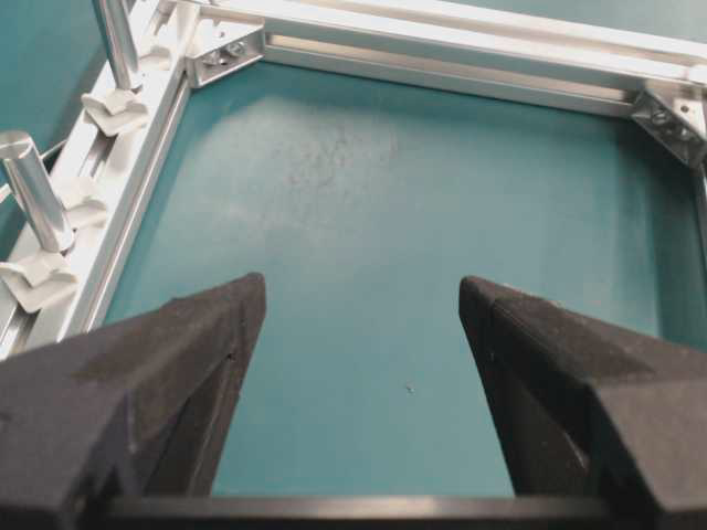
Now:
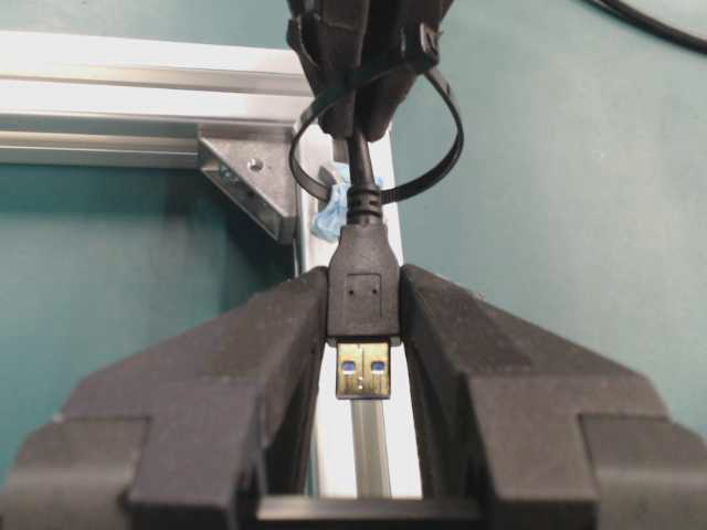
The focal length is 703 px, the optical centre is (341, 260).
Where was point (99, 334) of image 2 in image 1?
[569, 203]
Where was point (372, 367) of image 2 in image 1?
out of view
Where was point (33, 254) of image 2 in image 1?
[522, 151]
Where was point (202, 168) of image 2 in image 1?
[633, 115]
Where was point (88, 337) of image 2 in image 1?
[562, 204]
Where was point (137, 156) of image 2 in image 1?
[590, 101]
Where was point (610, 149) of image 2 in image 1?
out of view
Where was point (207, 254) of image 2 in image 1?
[633, 169]
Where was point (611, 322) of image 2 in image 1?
out of view
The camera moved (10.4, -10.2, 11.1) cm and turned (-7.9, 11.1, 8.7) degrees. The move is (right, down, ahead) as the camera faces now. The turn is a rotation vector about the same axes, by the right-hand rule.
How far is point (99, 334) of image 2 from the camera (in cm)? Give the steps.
Match in image 1: (569, 203)
Lens distortion: small
Corrected for the turn = (569, 203) rotated by (7.9, -11.1, -8.7) degrees = (411, 85)
Shift in x = 411 - 99 = 312 px
Pixels from centre = 411 - 341 = 70 px
Depth = (focal length · move right - pixels from centre · move ahead) / shift = (703 · 10.4 - 70 · 11.1) / 312 = (7311.2 - 777) / 312 = 6534.2 / 312 = 20.9 cm
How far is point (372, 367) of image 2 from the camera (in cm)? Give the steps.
Match in image 1: out of view, so can't triangulate
Estimated depth ≈ 13.3 cm
